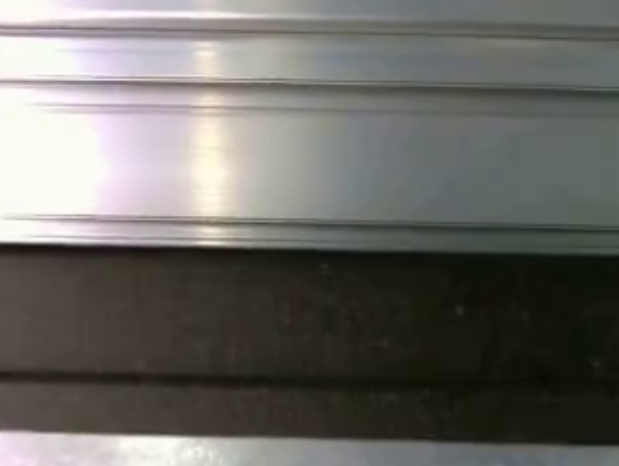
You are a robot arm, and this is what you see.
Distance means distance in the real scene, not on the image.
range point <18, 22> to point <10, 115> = 28 mm
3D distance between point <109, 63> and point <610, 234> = 158 mm
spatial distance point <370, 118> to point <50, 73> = 97 mm
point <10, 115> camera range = 246 mm
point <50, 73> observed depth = 246 mm
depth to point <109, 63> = 244 mm
